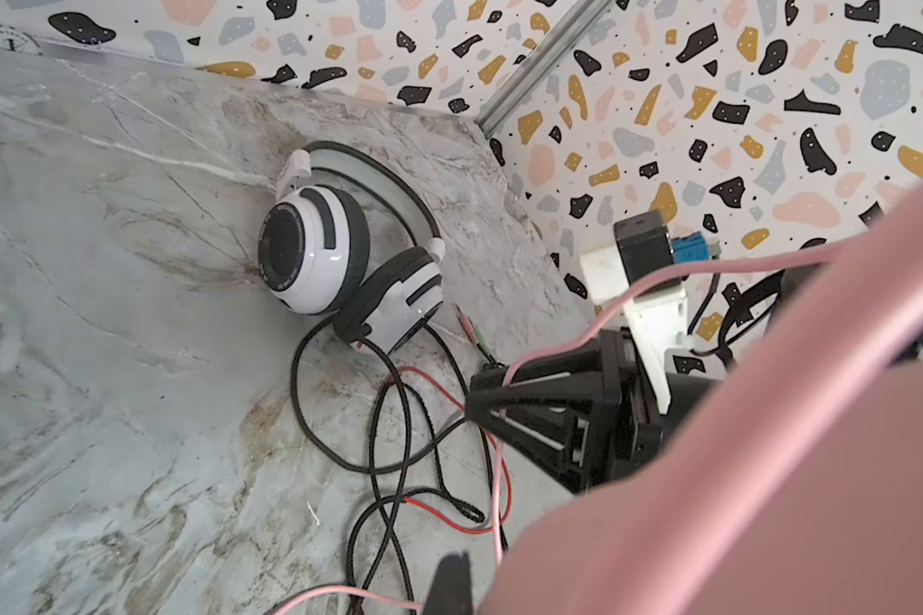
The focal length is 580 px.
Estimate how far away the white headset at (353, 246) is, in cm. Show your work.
True span ≈ 15.2 cm
Edges: (277, 201), (442, 298)
Apparent span = √((442 - 277)² + (298 - 201)²) = 191 px
Depth = focal length · true span / apparent span = 580 · 15.2 / 191 = 46.2 cm
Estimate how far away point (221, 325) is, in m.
0.447
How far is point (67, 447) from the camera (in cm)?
34.1
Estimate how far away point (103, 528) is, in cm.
33.3
